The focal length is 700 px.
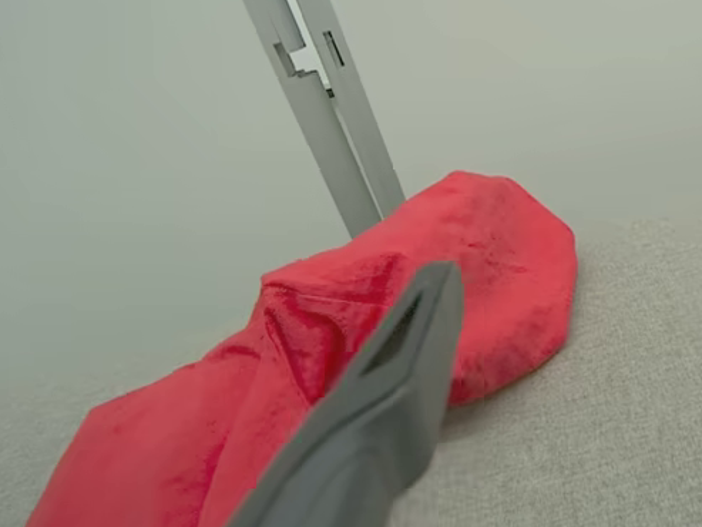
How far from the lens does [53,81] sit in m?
0.808

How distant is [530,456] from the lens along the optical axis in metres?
0.286

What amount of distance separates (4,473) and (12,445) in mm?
34

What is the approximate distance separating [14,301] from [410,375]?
931 mm

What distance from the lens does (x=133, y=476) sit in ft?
1.083

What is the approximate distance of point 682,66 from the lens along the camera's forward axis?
25.89 inches

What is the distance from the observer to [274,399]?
312 mm

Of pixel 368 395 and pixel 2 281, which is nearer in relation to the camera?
pixel 368 395

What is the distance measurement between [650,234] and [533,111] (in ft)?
1.095

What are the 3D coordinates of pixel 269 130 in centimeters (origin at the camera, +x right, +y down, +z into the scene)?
(-8.0, -14.0, 78.8)

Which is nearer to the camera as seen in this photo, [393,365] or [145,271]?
[393,365]

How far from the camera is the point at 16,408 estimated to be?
53.8cm

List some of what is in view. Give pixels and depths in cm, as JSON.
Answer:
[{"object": "garment", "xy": [232, 426], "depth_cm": 32.9}]

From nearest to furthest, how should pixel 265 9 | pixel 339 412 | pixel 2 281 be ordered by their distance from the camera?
pixel 339 412 → pixel 265 9 → pixel 2 281

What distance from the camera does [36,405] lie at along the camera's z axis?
0.526 meters

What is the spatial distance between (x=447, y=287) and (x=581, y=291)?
0.301 m

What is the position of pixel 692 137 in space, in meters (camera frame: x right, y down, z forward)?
(0.359, -0.135, 0.689)

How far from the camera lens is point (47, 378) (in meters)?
0.568
